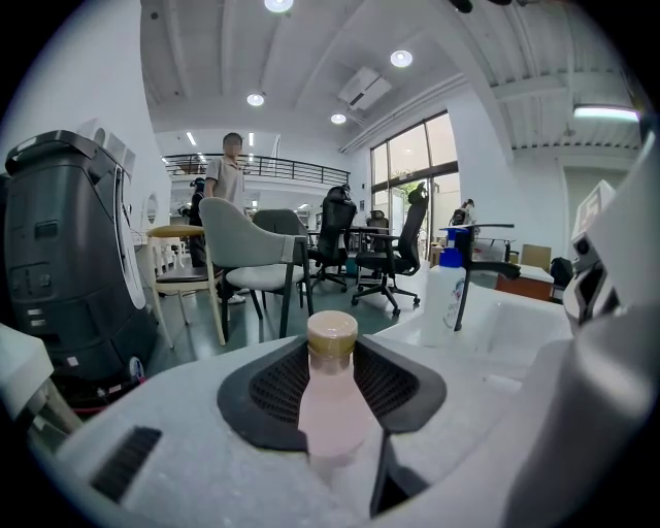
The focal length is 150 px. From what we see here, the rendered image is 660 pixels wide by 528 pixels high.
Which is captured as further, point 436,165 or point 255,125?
point 255,125

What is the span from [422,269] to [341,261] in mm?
2450

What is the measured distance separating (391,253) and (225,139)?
1.730m

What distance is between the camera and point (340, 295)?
1.667 meters

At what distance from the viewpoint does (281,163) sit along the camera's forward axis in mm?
5409

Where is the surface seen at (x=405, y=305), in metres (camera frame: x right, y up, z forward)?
(0.734, -0.431, 1.394)

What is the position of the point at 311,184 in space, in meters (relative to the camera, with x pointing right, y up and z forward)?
(-0.736, 3.144, 5.897)

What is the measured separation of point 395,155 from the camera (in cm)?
486.5

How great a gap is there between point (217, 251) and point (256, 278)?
20.9cm

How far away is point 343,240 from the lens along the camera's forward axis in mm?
1721

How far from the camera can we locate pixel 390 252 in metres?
1.160

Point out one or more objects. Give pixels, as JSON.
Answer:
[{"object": "bottle", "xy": [332, 403]}]

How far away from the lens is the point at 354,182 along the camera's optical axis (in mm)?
6655

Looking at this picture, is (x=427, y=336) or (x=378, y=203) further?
(x=378, y=203)

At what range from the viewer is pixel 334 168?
639.9cm

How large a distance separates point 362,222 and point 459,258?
22.127ft

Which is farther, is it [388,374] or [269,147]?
[269,147]

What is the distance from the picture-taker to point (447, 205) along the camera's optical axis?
3.623 metres
